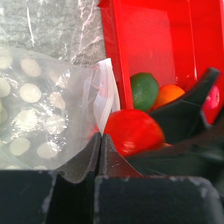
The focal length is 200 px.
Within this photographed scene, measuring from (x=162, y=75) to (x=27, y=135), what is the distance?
306mm

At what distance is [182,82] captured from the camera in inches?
18.71

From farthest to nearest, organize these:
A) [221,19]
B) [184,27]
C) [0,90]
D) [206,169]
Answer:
[184,27] > [221,19] > [0,90] > [206,169]

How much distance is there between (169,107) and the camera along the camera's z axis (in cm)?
22.1

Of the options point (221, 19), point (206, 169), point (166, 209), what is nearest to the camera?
point (166, 209)

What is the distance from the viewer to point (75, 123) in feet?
1.132

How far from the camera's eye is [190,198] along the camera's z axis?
31mm

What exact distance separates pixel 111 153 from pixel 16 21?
294 mm

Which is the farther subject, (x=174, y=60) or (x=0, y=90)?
(x=174, y=60)

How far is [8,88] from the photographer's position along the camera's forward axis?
0.293 m

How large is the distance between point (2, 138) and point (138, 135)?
0.219m

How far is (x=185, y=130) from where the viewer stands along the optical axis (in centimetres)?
22.9

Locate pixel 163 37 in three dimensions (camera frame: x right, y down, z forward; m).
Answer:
(0.118, -0.169, 0.447)

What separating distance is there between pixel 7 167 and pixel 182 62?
42.7 cm

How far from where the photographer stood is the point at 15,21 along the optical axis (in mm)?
299

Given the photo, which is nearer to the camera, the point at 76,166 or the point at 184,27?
the point at 76,166

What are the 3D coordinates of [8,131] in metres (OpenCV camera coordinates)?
(-0.156, 0.030, 0.292)

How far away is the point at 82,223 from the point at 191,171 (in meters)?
0.105

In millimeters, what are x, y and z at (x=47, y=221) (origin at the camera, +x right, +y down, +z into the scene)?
(-11, 19, 33)

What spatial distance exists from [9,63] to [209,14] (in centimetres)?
43.8

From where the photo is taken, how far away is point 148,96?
346 millimetres

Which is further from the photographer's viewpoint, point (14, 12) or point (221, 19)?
point (221, 19)

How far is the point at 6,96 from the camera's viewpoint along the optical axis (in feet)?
0.958
